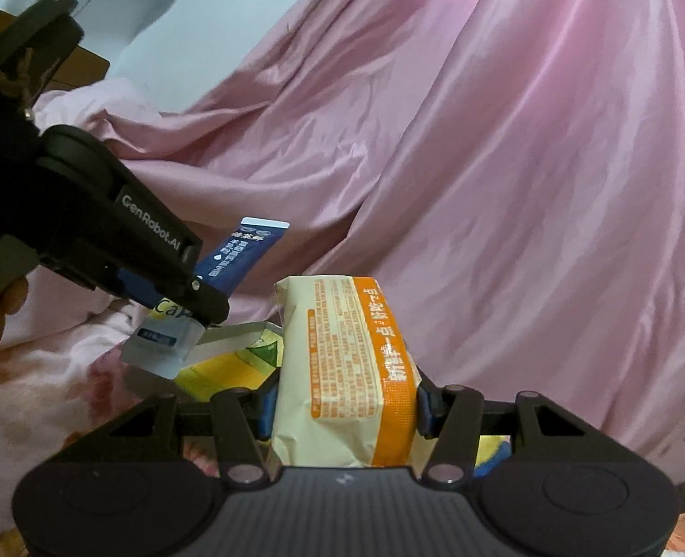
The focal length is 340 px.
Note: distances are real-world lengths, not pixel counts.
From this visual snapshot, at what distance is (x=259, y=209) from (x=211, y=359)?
171 millimetres

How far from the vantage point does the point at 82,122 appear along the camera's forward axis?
0.343 metres

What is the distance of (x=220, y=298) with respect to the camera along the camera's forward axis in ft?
0.691

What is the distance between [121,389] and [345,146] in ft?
1.456

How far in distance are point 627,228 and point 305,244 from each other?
48.6 cm

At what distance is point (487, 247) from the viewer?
19.24 inches

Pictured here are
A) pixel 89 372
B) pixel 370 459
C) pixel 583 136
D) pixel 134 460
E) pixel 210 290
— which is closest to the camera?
pixel 134 460

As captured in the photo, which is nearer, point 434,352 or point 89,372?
point 89,372

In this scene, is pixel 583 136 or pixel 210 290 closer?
pixel 210 290

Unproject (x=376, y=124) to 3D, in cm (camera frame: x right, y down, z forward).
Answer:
(5.5, -25.0, 51.4)

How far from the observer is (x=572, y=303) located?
414 mm

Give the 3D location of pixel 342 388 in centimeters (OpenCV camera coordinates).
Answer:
(0.0, 3.5, 10.6)

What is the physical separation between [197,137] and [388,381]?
0.483m

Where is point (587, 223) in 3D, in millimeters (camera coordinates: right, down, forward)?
(355, -84, 398)

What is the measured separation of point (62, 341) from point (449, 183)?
59.2cm

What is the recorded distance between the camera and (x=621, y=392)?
444 millimetres

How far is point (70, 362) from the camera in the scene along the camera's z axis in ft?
0.912

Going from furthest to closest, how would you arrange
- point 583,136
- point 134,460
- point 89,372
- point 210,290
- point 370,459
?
point 583,136 → point 89,372 → point 210,290 → point 370,459 → point 134,460

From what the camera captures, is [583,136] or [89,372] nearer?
[89,372]

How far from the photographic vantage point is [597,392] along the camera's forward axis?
0.449 m

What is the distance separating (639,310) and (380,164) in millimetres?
533

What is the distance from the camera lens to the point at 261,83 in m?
0.438

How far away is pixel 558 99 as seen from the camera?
1.519 feet
